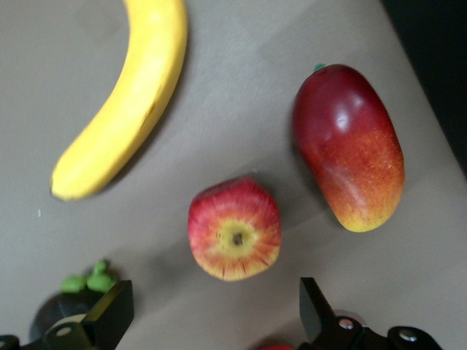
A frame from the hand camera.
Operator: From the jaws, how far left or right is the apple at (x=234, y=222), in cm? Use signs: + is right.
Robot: 1.0
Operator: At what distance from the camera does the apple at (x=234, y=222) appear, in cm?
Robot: 18.0
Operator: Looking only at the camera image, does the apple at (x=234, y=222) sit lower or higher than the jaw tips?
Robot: higher
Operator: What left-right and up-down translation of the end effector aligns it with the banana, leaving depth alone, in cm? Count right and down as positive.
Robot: (-7.0, -9.0)
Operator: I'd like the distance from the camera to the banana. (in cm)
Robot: 18.9
